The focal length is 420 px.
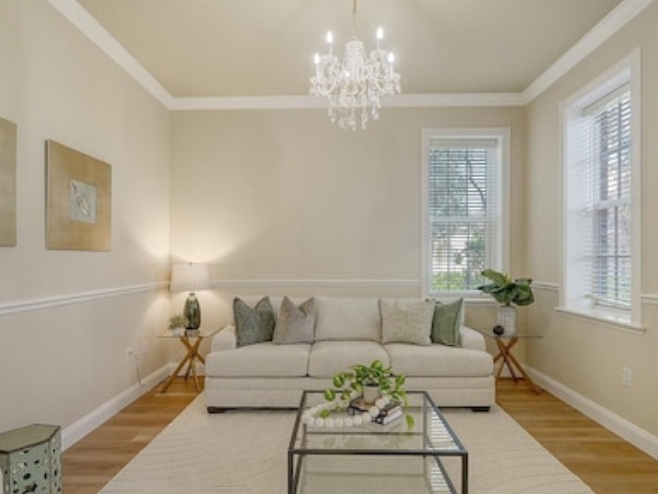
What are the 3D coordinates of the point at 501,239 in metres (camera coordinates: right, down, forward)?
(1.83, -0.07, 4.59)

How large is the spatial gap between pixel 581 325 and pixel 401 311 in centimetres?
142

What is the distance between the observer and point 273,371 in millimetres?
3288

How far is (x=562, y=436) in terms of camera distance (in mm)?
2933

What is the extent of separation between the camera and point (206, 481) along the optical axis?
2.28 meters

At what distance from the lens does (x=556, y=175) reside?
13.0ft

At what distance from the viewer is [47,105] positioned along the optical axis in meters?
2.58

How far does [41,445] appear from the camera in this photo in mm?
1770

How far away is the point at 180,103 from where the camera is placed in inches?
176

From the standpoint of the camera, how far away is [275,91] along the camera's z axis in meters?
4.30

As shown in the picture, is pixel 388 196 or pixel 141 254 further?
pixel 388 196

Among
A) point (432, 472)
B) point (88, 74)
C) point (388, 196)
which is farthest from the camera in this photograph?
point (388, 196)

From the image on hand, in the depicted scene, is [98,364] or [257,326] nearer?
[98,364]

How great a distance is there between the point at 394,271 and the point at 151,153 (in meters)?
2.72

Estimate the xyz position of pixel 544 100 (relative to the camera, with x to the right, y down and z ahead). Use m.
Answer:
(2.05, -1.39, 4.18)

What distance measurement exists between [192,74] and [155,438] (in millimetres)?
3078

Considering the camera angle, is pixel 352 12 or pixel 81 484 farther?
pixel 352 12

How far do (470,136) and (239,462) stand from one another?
3.83 meters

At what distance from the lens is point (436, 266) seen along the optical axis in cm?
464

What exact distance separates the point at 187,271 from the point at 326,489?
2.64 m

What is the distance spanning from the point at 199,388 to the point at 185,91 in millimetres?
2932

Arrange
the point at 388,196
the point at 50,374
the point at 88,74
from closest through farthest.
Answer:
the point at 50,374 → the point at 88,74 → the point at 388,196

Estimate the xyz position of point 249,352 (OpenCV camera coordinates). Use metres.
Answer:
(-0.65, 0.85, 3.35)
